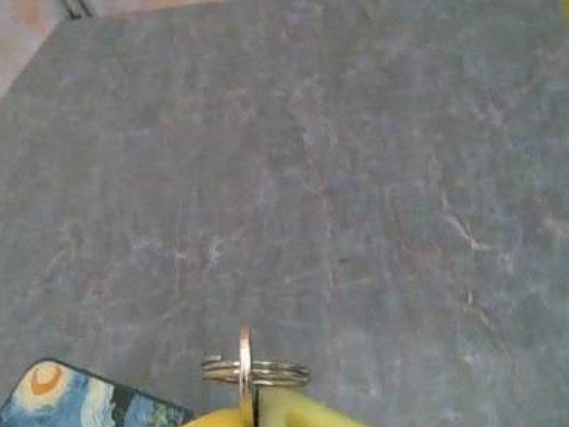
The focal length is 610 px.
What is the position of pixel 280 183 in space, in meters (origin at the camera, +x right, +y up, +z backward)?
(-0.004, 0.025, -0.499)

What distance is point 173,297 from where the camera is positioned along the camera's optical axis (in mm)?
454

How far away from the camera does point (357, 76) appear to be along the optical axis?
1.829 feet

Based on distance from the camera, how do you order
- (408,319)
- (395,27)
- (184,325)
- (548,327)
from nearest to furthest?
(548,327)
(408,319)
(184,325)
(395,27)

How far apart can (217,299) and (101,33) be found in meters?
0.462

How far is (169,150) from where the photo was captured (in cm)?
56.5

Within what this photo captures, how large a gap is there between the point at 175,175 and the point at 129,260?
9.3cm

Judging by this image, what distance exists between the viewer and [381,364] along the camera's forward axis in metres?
0.379

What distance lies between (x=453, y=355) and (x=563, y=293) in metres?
0.076

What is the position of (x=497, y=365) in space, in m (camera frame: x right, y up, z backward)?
(0.122, -0.088, -0.360)

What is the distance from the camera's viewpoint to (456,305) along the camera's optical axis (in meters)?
0.391

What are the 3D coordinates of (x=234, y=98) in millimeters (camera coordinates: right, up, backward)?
(-49, 112, -588)

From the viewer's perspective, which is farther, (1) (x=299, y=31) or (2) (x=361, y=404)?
(1) (x=299, y=31)

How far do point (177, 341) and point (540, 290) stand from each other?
24.1 cm

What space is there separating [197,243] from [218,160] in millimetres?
91

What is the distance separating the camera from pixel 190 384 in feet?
1.328

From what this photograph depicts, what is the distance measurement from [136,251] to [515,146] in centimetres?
30.5

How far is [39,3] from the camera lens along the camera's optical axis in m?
0.802

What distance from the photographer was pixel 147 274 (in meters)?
0.476

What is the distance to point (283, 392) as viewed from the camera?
3.61 inches

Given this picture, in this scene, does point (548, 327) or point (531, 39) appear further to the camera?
point (531, 39)

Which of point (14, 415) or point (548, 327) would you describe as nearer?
point (14, 415)

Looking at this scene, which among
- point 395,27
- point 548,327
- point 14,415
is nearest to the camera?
point 14,415
